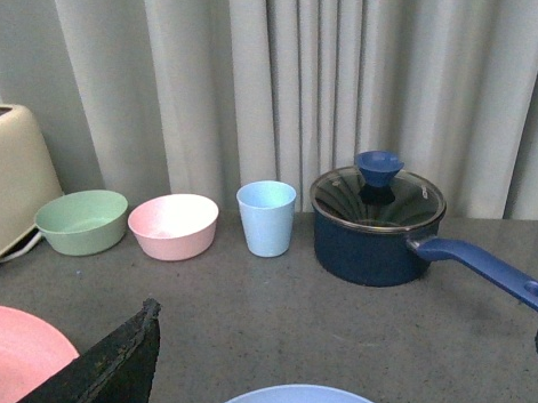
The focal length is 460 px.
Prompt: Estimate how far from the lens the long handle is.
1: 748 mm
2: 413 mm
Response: 2

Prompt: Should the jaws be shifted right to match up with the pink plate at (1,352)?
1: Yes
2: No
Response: 2

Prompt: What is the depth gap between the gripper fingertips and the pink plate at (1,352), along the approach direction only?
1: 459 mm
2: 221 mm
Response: 2

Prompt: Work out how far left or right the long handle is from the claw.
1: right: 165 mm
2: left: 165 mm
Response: 1

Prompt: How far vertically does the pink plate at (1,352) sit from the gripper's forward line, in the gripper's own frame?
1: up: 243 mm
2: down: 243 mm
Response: 2

